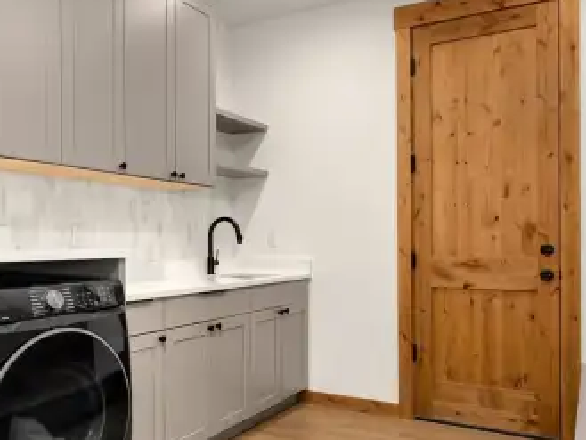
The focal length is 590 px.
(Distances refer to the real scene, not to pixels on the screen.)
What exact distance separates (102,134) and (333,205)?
5.53ft

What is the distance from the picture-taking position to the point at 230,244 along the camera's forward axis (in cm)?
422

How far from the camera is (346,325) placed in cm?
381

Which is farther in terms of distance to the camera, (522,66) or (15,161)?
(522,66)

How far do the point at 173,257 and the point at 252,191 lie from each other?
0.80 metres

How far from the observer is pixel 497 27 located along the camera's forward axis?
3407 millimetres

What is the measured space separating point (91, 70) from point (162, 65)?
0.53 m

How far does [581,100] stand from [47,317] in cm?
285

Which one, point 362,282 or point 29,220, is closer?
point 29,220

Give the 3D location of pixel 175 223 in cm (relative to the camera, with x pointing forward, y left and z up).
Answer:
(373, 76, -2)

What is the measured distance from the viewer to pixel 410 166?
142 inches

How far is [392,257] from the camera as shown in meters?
3.67

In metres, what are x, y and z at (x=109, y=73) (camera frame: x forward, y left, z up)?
(2.71, 0.87, 0.69)

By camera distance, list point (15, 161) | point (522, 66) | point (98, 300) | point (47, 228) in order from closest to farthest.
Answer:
point (98, 300)
point (15, 161)
point (47, 228)
point (522, 66)

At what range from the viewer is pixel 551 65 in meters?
3.28

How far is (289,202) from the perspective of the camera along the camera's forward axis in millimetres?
4029

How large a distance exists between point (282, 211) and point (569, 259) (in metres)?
1.77

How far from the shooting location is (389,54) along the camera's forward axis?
146 inches

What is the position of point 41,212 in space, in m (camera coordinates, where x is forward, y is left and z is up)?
(2.81, 1.23, 0.04)

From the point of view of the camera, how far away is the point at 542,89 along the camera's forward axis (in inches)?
130

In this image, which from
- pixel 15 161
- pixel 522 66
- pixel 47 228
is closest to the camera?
pixel 15 161

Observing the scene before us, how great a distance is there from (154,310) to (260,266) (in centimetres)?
163

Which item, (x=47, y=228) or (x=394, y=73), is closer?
(x=47, y=228)
